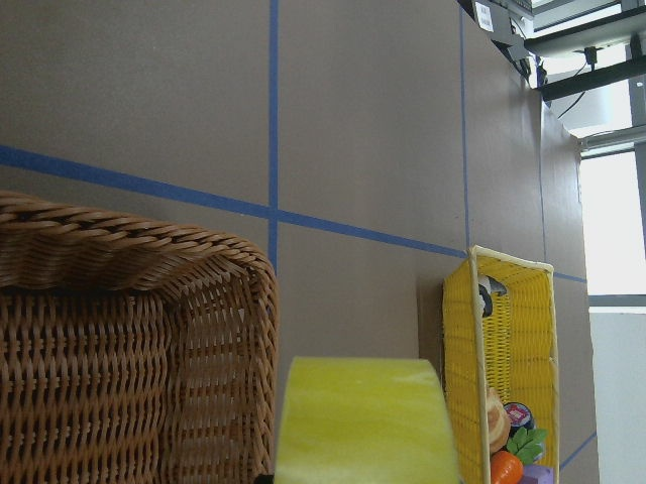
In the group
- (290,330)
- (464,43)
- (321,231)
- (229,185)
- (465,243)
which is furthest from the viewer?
(464,43)

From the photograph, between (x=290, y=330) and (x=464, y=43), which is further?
(x=464, y=43)

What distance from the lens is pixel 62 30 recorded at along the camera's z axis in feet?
0.884

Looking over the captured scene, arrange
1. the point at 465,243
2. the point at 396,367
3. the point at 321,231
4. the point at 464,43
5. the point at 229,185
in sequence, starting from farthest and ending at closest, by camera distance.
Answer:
the point at 464,43 > the point at 465,243 > the point at 321,231 > the point at 229,185 > the point at 396,367

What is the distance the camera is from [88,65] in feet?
0.917

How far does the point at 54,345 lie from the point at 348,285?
0.274 metres

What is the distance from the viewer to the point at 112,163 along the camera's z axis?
0.287m

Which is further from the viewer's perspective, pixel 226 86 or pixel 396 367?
pixel 226 86

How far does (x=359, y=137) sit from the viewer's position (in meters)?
0.494

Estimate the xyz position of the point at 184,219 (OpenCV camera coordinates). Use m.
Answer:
(-0.096, -0.017, 0.323)

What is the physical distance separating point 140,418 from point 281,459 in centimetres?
19.6

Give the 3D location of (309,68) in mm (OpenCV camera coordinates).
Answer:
(-13, -165, 439)

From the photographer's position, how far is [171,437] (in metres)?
0.286

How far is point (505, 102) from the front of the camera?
0.870 metres

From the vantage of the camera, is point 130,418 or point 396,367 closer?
point 396,367

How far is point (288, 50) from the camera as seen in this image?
0.417 metres

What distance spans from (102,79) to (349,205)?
0.255 m

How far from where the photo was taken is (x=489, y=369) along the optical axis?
704mm

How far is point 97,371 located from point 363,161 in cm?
33.3

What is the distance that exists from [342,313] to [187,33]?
272 millimetres

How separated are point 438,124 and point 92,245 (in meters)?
0.526

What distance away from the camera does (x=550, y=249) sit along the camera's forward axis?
1.037 metres

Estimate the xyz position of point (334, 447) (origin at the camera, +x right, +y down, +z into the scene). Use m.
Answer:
(0.003, 0.049, 0.113)
